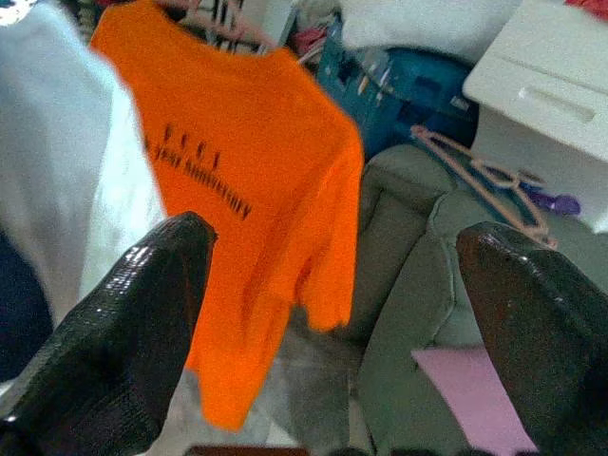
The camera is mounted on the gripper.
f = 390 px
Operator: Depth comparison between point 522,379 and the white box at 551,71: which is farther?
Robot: The white box at 551,71.
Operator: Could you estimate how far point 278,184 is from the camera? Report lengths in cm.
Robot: 44.0 centimeters.
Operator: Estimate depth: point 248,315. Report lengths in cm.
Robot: 54.1 centimeters.
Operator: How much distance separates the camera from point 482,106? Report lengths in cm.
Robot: 80.4 centimeters.
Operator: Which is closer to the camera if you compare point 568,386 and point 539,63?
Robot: Point 568,386.
